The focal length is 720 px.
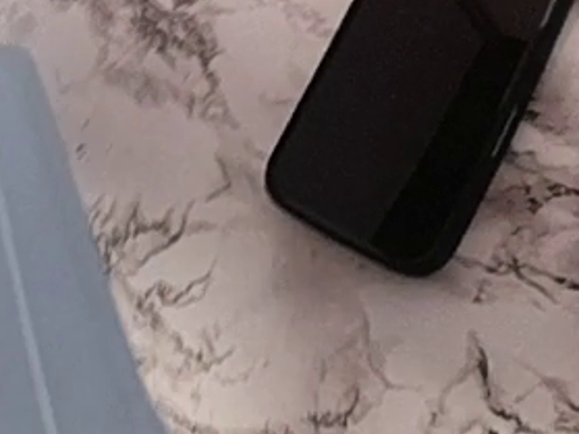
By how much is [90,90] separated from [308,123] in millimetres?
139

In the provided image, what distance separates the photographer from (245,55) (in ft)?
0.952

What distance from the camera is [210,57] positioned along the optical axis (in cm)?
30.1

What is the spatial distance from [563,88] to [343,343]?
4.20 inches

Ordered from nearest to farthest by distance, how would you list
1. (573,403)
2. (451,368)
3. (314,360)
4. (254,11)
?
1. (573,403)
2. (451,368)
3. (314,360)
4. (254,11)

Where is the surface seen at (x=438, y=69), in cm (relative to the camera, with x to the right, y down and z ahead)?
(5.0, -4.7, 22.8)

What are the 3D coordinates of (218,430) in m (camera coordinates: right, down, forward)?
(-0.023, 0.074, 0.240)

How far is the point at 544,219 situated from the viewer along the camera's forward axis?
0.207 metres

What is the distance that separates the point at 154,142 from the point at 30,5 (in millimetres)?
164

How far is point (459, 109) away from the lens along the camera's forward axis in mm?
220

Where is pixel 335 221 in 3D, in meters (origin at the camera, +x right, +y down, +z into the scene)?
(0.015, 0.001, 0.232)

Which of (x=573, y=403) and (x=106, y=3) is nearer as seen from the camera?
(x=573, y=403)

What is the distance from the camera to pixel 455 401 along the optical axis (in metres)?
0.204

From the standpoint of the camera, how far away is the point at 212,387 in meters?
0.248

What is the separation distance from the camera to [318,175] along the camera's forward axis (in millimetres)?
240

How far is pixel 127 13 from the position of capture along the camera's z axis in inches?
13.48

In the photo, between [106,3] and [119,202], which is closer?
[119,202]

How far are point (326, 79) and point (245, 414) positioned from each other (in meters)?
0.118

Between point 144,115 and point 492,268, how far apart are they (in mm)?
172

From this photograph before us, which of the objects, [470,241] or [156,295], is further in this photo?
[156,295]

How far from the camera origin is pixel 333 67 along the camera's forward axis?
0.249m

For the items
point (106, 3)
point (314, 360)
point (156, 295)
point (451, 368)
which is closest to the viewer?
point (451, 368)
